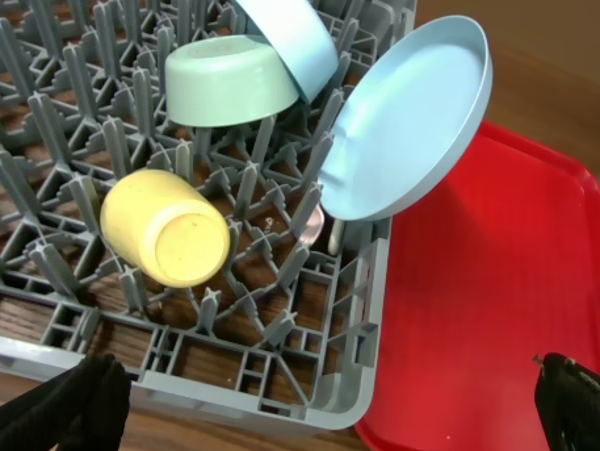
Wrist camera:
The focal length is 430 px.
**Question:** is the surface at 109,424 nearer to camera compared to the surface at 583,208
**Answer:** Yes

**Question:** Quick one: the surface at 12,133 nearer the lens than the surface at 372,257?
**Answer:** No

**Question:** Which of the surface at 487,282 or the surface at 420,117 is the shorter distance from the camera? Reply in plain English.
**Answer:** The surface at 420,117.

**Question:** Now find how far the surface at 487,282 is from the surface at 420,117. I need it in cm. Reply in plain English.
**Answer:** Just about 20.2 centimeters.

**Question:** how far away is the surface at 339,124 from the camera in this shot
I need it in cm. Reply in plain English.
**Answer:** Depth: 42.2 centimeters.

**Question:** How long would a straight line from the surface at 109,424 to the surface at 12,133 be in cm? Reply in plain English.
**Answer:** Looks like 36.6 centimeters.

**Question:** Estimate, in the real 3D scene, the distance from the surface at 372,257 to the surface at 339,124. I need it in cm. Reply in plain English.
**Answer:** The distance is about 16.2 centimeters.

